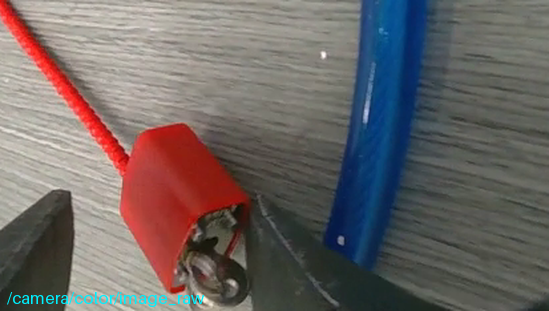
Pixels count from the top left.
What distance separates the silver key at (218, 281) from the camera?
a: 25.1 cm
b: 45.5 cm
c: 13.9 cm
c
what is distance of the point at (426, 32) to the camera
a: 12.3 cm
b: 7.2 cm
a
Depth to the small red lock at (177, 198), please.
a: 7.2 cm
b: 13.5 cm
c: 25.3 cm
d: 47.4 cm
b
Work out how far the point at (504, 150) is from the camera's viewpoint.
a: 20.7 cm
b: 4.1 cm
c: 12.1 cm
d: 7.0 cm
c
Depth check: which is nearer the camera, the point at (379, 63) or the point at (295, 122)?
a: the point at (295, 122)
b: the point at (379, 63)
b
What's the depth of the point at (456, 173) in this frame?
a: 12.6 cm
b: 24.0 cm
a
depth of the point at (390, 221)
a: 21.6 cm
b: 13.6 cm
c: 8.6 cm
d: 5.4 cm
b
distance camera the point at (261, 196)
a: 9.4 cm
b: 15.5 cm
b
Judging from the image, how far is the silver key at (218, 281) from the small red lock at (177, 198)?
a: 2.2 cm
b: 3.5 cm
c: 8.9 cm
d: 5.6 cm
a
